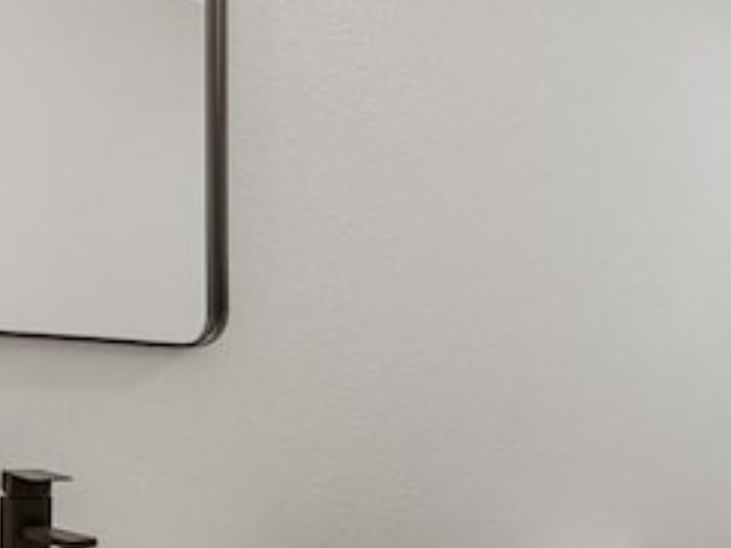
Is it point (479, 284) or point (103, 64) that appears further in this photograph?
point (479, 284)

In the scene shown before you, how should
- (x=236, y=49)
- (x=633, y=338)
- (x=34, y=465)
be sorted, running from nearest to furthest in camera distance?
(x=34, y=465)
(x=236, y=49)
(x=633, y=338)

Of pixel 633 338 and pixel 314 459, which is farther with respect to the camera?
pixel 633 338

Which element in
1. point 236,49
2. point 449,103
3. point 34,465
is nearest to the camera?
point 34,465

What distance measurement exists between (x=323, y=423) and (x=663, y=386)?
112cm

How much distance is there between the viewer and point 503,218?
209 cm

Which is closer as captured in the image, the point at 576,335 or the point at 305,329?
the point at 305,329

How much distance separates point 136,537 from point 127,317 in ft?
1.00

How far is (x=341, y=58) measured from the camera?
181 centimetres

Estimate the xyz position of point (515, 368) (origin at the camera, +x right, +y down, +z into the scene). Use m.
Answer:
(0.31, 0.19, 2.07)

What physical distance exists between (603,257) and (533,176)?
301 mm

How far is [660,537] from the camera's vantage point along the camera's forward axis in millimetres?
2404

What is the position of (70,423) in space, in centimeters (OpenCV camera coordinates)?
(-38, 20, 143)

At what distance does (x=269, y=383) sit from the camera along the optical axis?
1645 millimetres

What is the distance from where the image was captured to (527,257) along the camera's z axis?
213 cm

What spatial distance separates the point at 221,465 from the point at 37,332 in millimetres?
335

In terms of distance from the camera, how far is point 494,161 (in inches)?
82.0

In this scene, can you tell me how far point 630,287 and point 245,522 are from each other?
47.5 inches

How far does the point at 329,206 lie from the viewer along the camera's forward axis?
5.78ft

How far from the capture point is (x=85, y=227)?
58.2 inches

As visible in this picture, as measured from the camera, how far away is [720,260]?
271 centimetres

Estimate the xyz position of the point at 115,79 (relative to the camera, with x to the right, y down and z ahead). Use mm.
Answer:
(-331, -259, 1531)

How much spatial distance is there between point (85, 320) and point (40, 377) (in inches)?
3.7
